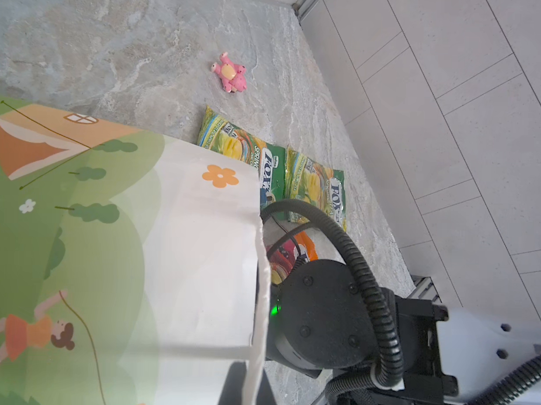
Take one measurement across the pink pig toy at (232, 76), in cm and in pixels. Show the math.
Real size ≈ 5.8 cm
Opposite edges: (220, 65), (246, 88)
Apparent size = √((246 − 220)² + (88 − 65)²) = 35 px
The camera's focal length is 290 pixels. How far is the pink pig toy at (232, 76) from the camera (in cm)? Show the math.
Distance from the camera = focal length × real size ÷ apparent size = 290 × 5.8 ÷ 35 = 48.1 cm
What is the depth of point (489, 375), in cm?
18.6
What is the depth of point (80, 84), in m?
0.38
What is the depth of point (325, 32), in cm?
75.8
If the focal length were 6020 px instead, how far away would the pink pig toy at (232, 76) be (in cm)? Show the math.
Distance from the camera = focal length × real size ÷ apparent size = 6020 × 5.8 ÷ 35 = 997.6 cm
